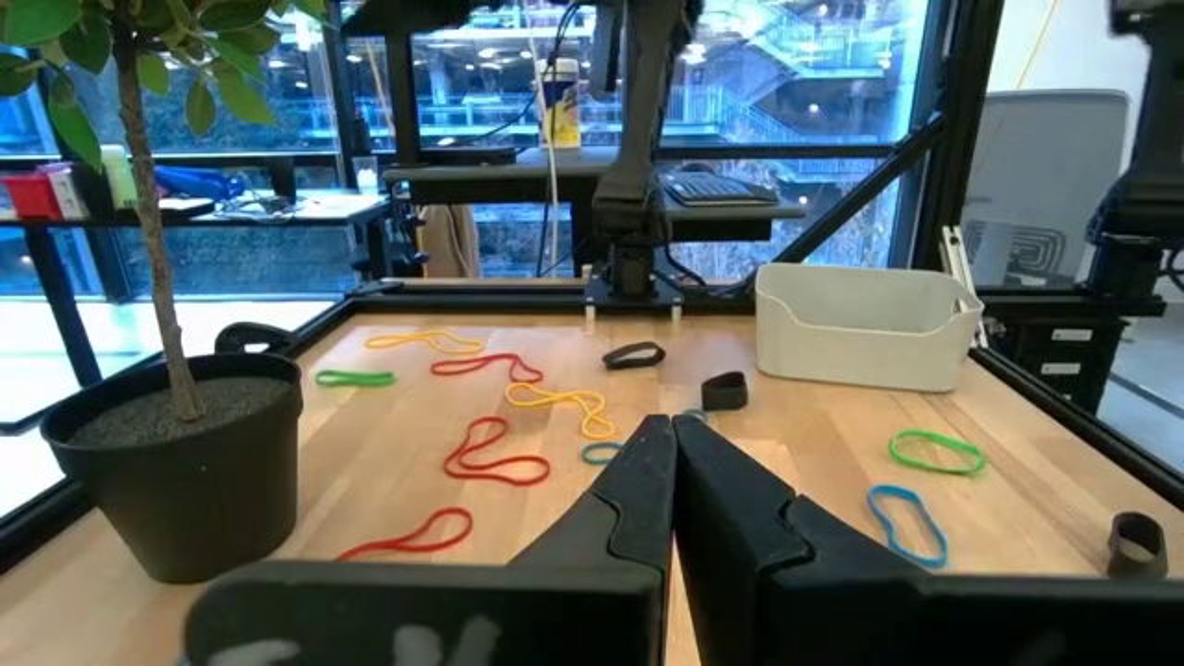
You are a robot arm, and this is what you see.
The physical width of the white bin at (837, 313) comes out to 18.0cm.
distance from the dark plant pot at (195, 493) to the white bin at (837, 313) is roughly 60.1cm
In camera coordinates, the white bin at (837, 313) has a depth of 66.2cm.
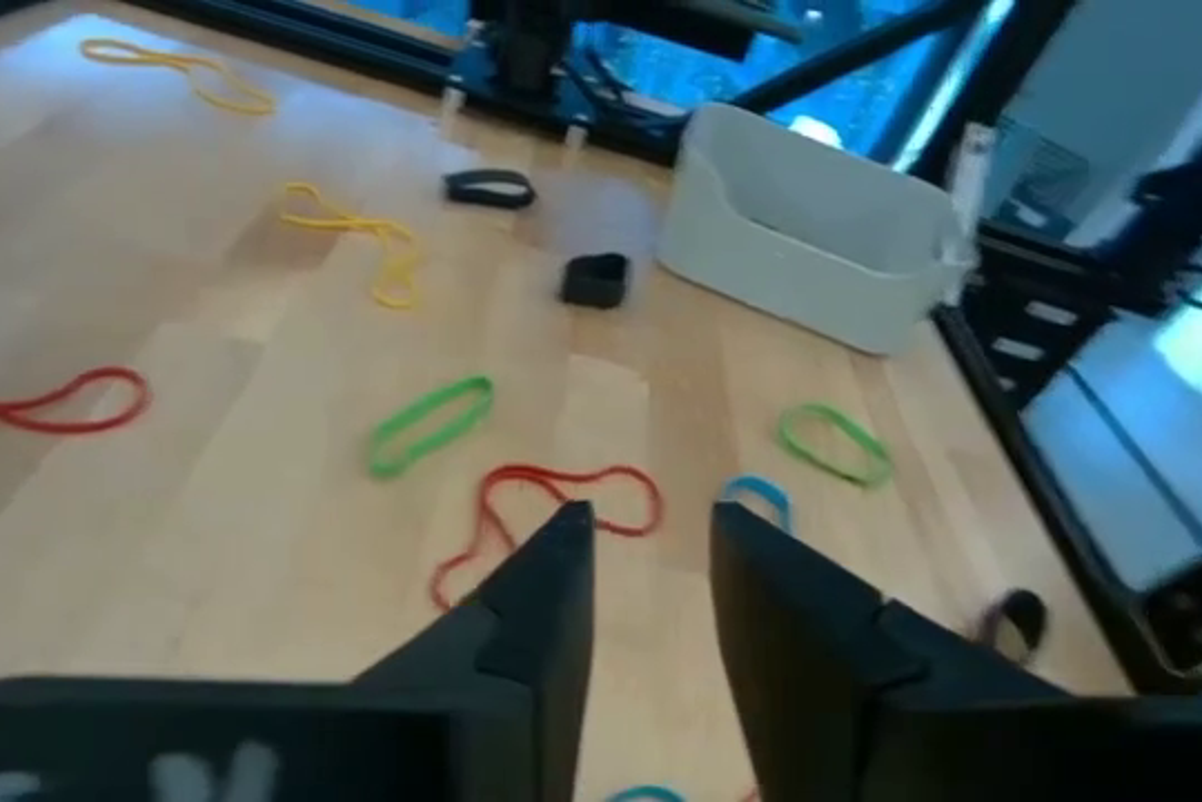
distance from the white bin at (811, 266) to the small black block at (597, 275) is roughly 13.7cm
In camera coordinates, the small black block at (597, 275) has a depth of 43.2cm.
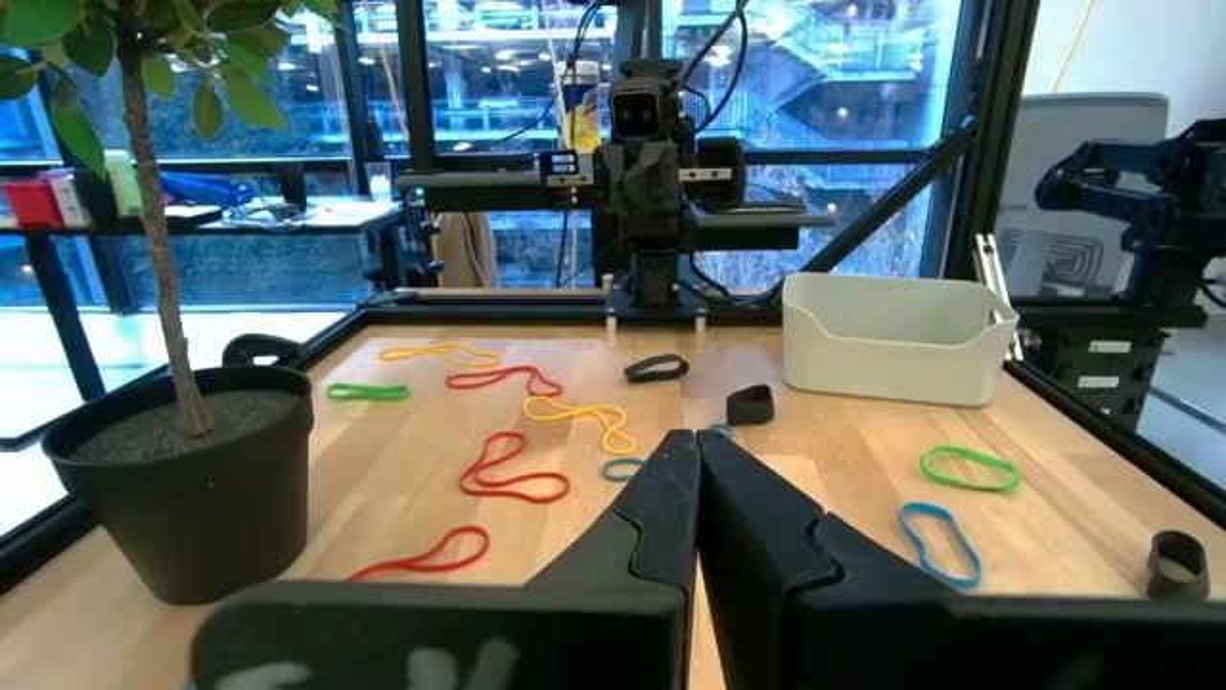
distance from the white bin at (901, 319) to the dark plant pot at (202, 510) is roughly 62.2cm
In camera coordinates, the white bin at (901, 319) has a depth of 65.1cm.
